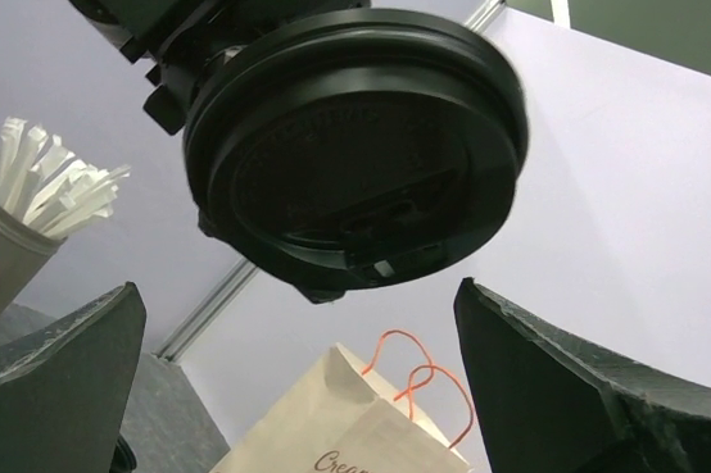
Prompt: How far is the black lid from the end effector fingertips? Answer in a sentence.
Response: From the end effector fingertips to the black lid it is 2 in.

